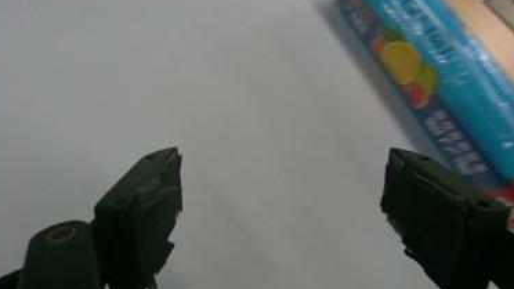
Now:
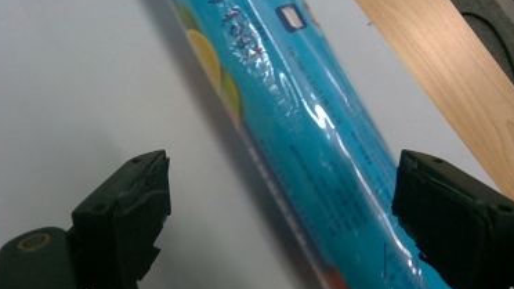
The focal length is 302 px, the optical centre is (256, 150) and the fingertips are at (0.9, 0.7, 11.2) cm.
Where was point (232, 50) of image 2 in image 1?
[432, 49]
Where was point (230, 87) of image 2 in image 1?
[426, 79]
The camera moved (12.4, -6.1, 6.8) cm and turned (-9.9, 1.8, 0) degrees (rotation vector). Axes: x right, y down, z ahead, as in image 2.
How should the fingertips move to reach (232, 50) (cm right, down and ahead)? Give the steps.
Match in image 1: (432, 49)
Lens distortion: small
With the camera's turn undone = (432, 49) rotated by (9.9, -1.8, 0) degrees = (432, -11)
Disparity in x = 432 - 232 = 200 px
Pixels from centre = 432 - 256 = 176 px
Depth = (focal length * move right - pixels from centre * move ahead) / disparity = (302 * 12.4 - 176 * 6.8) / 200 = (3744.8 - 1196.8) / 200 = 2548 / 200 = 12.7 cm
Right of the camera = (x - centre x) * depth / focal length = (232 - 256) * 12.7 / 302 = -1.0 cm
Down from the camera = (y - centre y) * depth / focal length = (50 - 150) * 12.7 / 302 = -4.2 cm
Offset = (right, down, depth) - fingertips = (-1.0, -4.2, 12.7) - (0.9, 0.7, 11.2) = (-1.9, -4.9, 1.5) cm
If I closed now, would that point be between the fingertips? no
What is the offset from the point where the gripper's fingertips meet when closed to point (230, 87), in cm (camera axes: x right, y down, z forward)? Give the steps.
Match in image 1: (426, 79)
Lens distortion: small
With the camera's turn undone = (426, 79) rotated by (9.9, -1.8, 0) degrees = (423, 23)
Disparity in x = 423 - 230 = 193 px
Pixels from centre = 423 - 256 = 167 px
Depth = (focal length * move right - pixels from centre * move ahead) / disparity = (302 * 12.4 - 167 * 6.8) / 193 = (3744.8 - 1135.6) / 193 = 2609.2 / 193 = 13.5 cm
Right of the camera = (x - centre x) * depth / focal length = (230 - 256) * 13.5 / 302 = -1.2 cm
Down from the camera = (y - centre y) * depth / focal length = (87 - 150) * 13.5 / 302 = -2.8 cm
Offset = (right, down, depth) - fingertips = (-1.2, -2.8, 13.5) - (0.9, 0.7, 11.2) = (-2.1, -3.5, 2.3) cm
If I closed now, would that point be between the fingertips? no
